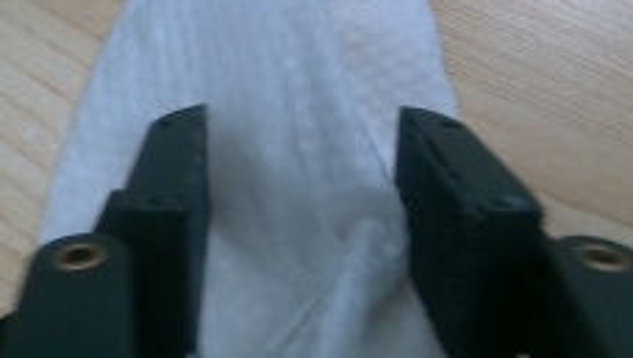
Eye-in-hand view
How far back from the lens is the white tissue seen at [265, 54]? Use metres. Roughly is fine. 0.10 metres
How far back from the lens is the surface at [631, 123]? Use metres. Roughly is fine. 0.13 metres
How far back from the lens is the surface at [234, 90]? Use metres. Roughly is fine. 0.10 metres
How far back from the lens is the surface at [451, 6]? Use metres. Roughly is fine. 0.14 metres
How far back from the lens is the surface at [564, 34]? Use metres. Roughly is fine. 0.14 metres
